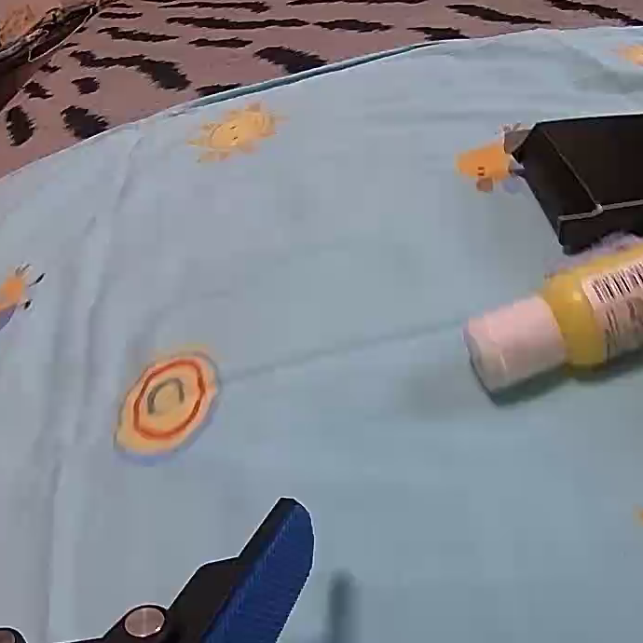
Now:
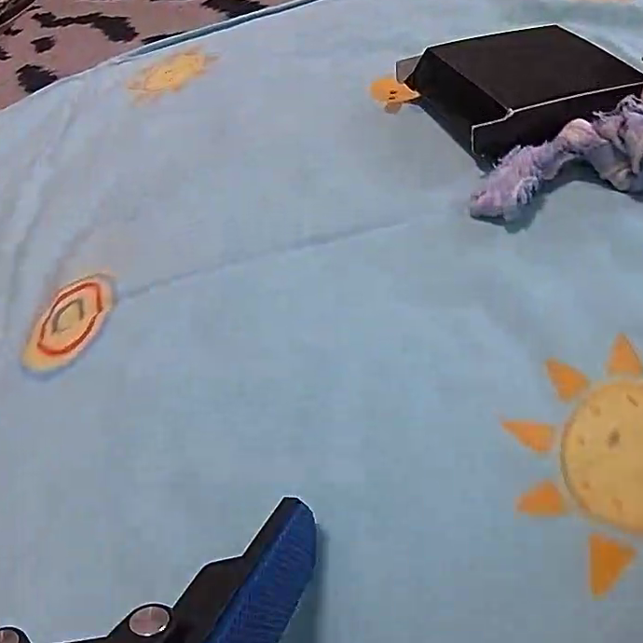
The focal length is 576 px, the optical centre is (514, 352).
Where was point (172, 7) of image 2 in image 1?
[223, 55]
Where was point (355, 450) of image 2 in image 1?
[503, 548]
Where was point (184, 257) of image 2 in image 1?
[290, 340]
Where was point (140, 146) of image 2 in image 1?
[216, 211]
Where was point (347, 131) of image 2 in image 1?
[441, 210]
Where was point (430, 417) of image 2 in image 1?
[571, 514]
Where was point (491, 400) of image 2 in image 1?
[627, 496]
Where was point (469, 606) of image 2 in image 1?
out of view
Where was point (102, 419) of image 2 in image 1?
[222, 512]
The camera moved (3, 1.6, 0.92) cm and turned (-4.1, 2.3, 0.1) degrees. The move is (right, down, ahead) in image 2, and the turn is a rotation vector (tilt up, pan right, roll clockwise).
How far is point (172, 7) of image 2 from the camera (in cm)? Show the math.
Match in image 1: (223, 55)
Lens distortion: too large to triangulate
Estimated depth ≈ 41.0 cm
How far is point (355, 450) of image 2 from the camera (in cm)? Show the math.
Match in image 1: (503, 548)
Lens distortion: too large to triangulate
Estimated depth ≈ 13.4 cm
